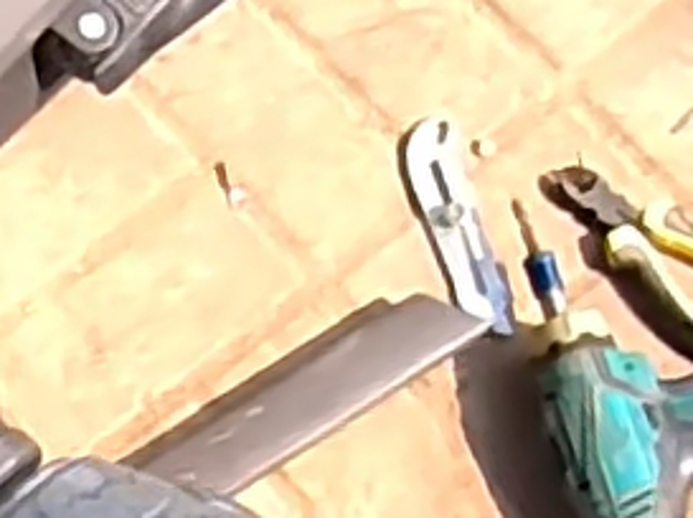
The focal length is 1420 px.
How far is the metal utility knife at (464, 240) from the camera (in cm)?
85.1
